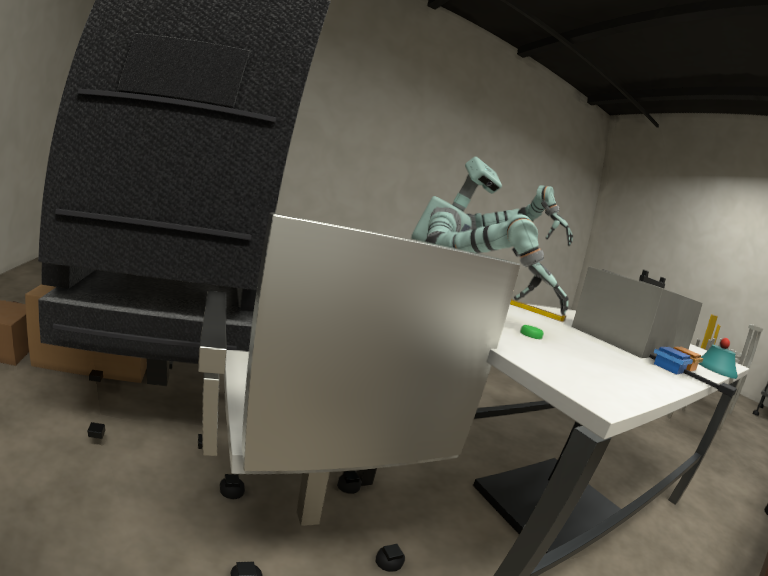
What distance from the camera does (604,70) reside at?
4440 millimetres

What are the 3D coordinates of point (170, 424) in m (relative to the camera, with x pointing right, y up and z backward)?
(-0.902, -0.577, -1.328)

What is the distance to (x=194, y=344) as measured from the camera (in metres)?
1.030

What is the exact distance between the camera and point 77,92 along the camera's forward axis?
2.314ft

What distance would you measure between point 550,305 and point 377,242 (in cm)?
658.7

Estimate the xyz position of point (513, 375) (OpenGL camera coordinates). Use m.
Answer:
(0.245, -0.166, -0.665)

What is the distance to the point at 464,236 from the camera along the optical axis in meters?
0.993

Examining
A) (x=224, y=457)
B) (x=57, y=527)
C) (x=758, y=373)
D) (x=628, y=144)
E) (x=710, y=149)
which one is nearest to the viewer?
(x=57, y=527)

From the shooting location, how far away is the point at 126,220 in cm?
86.3

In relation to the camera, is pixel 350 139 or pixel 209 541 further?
pixel 350 139

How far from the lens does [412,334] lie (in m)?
0.647

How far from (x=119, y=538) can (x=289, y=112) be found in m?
1.356

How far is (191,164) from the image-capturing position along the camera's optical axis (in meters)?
0.915

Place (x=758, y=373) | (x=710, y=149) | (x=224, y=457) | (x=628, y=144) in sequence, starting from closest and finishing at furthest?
(x=224, y=457)
(x=758, y=373)
(x=710, y=149)
(x=628, y=144)

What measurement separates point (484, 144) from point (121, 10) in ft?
16.411

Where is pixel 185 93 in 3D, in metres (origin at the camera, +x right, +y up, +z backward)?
(-0.552, 0.540, -0.839)

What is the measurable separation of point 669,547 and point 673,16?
4548 millimetres

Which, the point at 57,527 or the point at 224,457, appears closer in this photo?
the point at 57,527

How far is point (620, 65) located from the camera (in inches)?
161.25

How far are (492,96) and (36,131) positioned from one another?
18.766 feet

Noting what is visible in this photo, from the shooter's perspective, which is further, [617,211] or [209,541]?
[617,211]

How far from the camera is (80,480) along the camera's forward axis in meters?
0.836

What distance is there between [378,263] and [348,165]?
401.4 centimetres
